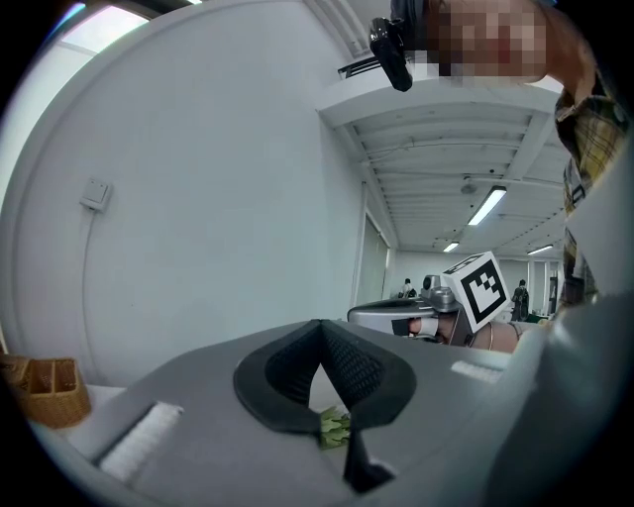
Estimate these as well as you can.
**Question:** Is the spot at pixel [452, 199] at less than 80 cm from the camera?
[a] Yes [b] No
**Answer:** [b]

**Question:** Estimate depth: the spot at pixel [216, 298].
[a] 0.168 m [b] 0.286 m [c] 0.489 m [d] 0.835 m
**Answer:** [c]

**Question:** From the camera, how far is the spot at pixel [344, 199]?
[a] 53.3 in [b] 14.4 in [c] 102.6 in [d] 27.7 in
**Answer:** [a]

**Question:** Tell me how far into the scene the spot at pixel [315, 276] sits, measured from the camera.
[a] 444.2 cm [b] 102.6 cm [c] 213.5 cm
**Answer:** [b]

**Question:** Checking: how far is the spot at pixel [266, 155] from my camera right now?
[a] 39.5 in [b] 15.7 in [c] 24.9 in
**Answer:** [c]

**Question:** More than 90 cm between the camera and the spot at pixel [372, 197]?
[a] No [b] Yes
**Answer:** [b]

